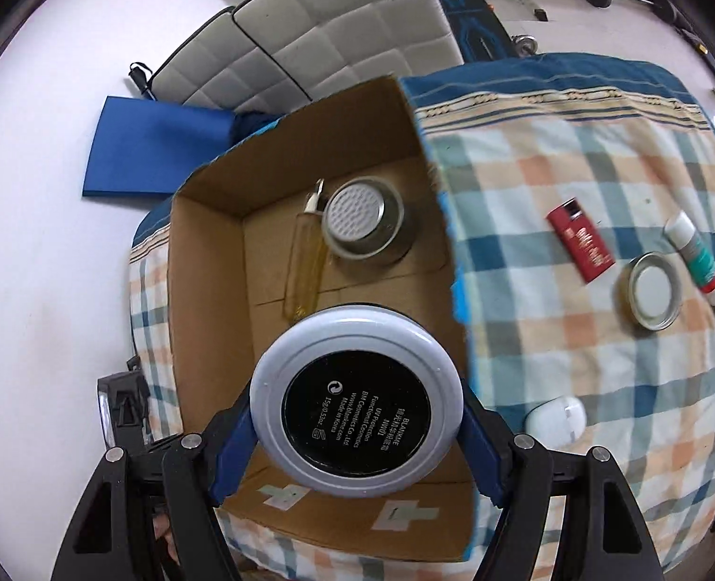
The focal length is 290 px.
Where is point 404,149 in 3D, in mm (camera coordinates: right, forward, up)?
(48, 270, 144)

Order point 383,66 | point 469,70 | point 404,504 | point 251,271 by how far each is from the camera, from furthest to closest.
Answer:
point 383,66 → point 251,271 → point 469,70 → point 404,504

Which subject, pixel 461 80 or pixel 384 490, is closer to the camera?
pixel 384 490

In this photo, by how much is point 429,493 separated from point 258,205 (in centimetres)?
38.4

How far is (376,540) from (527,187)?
334 millimetres

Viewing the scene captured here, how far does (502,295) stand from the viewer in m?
0.235

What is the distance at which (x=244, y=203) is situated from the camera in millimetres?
337

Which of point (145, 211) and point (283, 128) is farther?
point (145, 211)

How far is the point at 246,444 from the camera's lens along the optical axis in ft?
0.267

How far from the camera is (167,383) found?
44.8 cm

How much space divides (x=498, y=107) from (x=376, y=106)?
0.137 meters

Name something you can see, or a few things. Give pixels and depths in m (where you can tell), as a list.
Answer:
- white tube [696, 259]
- bottle [305, 264]: 0.296 m
- red pack [581, 238]: 0.200 m
- open cardboard box [208, 269]: 0.307 m
- blue mat [156, 151]: 0.596 m
- plaid cloth [571, 353]: 0.202 m

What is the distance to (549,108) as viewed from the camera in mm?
207

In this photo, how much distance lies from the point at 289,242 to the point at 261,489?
0.295 metres

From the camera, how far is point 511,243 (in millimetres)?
234

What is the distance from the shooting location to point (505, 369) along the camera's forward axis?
0.227 meters

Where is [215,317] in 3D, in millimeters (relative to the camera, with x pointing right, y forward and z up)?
(-162, 304, -30)

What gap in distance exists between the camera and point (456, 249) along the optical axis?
0.146 m
